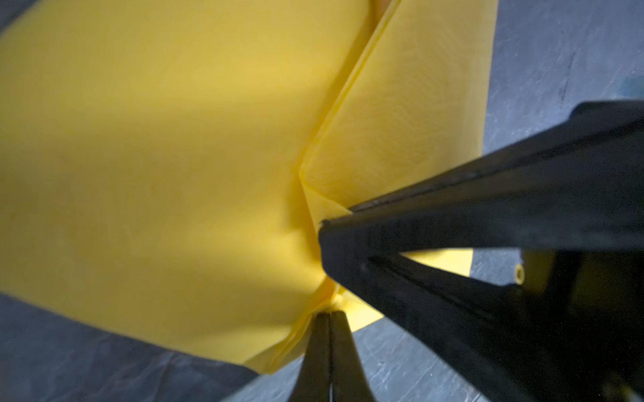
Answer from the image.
**Estimate depth: the napkin near (174, 139).
A) 58 mm B) 36 mm**
A)

**How far is point (237, 142) to the napkin near (174, 139)?**
15 mm

**What's the depth to point (404, 389)?
A) 146 mm B) 225 mm C) 346 mm D) 533 mm**
A)

**Does point (527, 104) appear closer to the camera than point (425, 300) in this picture?
A) Yes B) No**
B)

**For the log: distance between point (160, 314) and point (527, 104)?
A) 113 mm B) 210 mm C) 388 mm**
B)

**Find the depth of point (237, 142).
A) 35 mm B) 19 mm C) 65 mm D) 10 mm**
C)

**Tell me how far into the scene point (471, 309) sits, measured from the camera.
A) 61 mm B) 38 mm**
A)

**From the camera, how far is point (333, 225)?
A) 65 mm B) 120 mm C) 222 mm D) 411 mm**
A)

